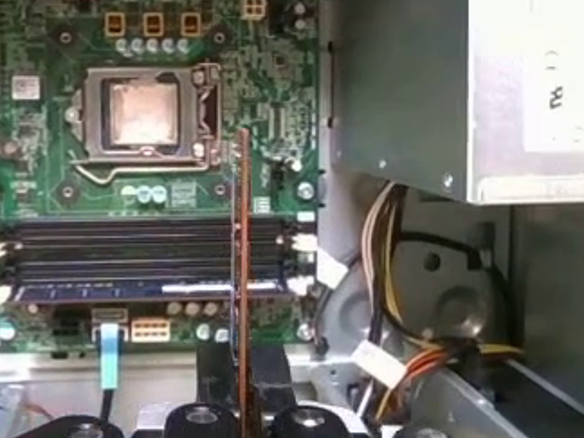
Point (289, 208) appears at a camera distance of 0.37 meters.
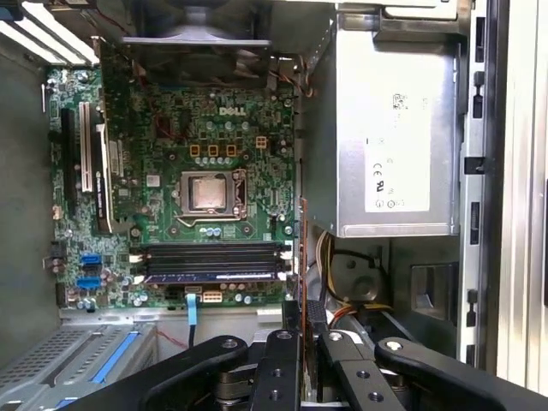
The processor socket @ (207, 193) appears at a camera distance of 0.34 meters.
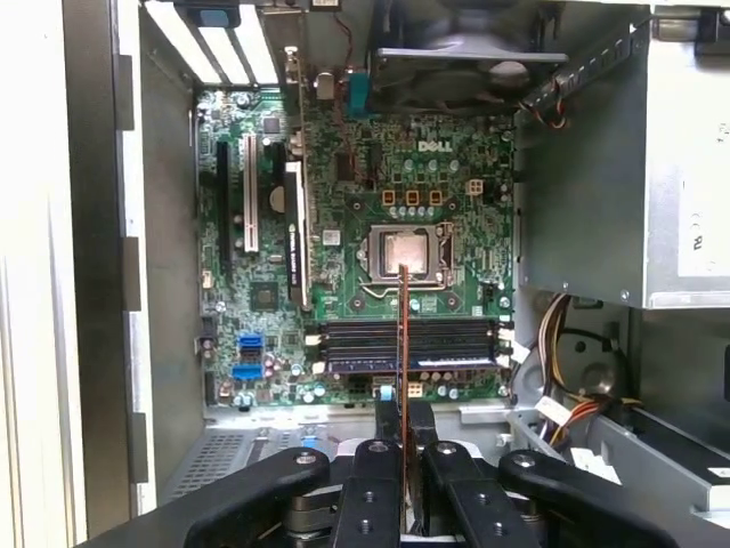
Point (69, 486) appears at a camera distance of 0.36 meters.
